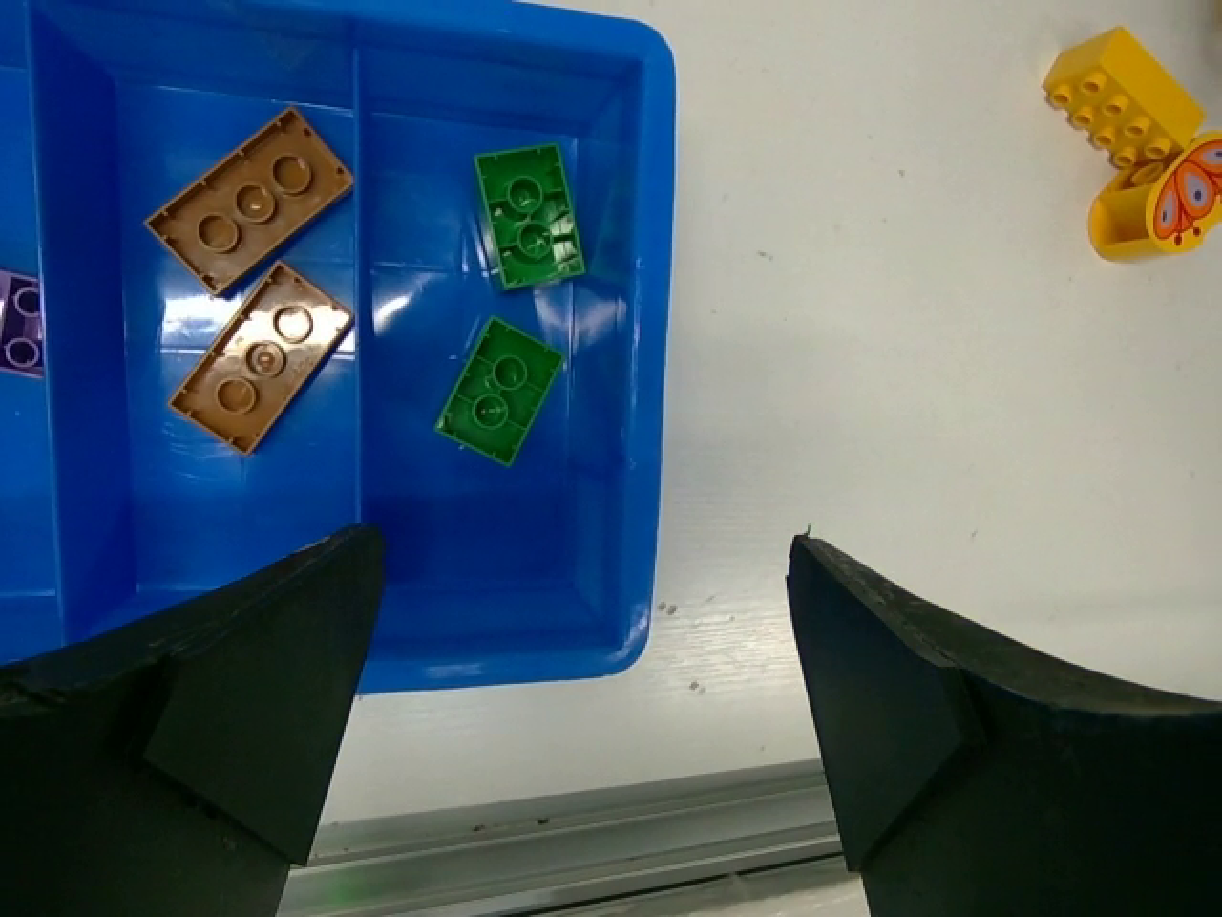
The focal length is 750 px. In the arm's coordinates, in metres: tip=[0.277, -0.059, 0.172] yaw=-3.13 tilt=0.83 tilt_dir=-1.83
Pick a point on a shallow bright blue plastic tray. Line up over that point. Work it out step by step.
Shallow bright blue plastic tray: pixel (520, 568)
Spot straight below the gripper: (487, 472)
Gap right in the picture: about 0.014 m
Gap up in the picture: about -0.040 m
Picture right, in the arm's axes = (cos(yaw), sin(yaw)) = (cos(-3.13), sin(-3.13)) = (-1.000, -0.012)
Picture up, in the arm's axes = (-sin(yaw), cos(yaw)) = (0.012, -1.000)
Move = gap right * picture right + gap up * picture up = 0.014 * (-1.000, -0.012) + (-0.040) * (0.012, -1.000) = (-0.014, 0.040) m
Target = tip + move = (0.277, -0.059) + (-0.014, 0.040) = (0.263, -0.019) m
Distance to move = sqrt((-0.014)^2 + 0.040^2) = 0.042 m
Lined up to begin with (within 0.02 m)? 0.042 >= 0.02, so no
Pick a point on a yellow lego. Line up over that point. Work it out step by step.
Yellow lego: pixel (1117, 94)
Spot straight below the gripper: (487, 472)
Gap right in the picture: about 0.278 m
Gap up in the picture: about 0.167 m
Picture right, in the arm's axes = (cos(yaw), sin(yaw)) = (cos(-3.13), sin(-3.13)) = (-1.000, -0.012)
Picture up, in the arm's axes = (-sin(yaw), cos(yaw)) = (0.012, -1.000)
Move = gap right * picture right + gap up * picture up = 0.278 * (-1.000, -0.012) + 0.167 * (0.012, -1.000) = (-0.276, -0.170) m
Target = tip + move = (0.277, -0.059) + (-0.276, -0.170) = (0.001, -0.229) m
Distance to move = sqrt((-0.276)^2 + (-0.170)^2) = 0.324 m
Lined up to begin with (within 0.02 m)? 0.324 >= 0.02, so no
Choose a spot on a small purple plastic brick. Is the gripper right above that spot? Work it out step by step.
Small purple plastic brick: pixel (20, 291)
Spot straight below the gripper: (487, 472)
Gap right in the picture: about -0.147 m
Gap up in the picture: about 0.063 m
Picture right, in the arm's axes = (cos(yaw), sin(yaw)) = (cos(-3.13), sin(-3.13)) = (-1.000, -0.012)
Picture up, in the arm's axes = (-sin(yaw), cos(yaw)) = (0.012, -1.000)
Move = gap right * picture right + gap up * picture up = -0.147 * (-1.000, -0.012) + 0.063 * (0.012, -1.000) = (0.148, -0.061) m
Target = tip + move = (0.277, -0.059) + (0.148, -0.061) = (0.425, -0.120) m
Distance to move = sqrt(0.148^2 + (-0.061)^2) = 0.160 m
Lined up (within 0.02 m)? 0.160 >= 0.02, so no
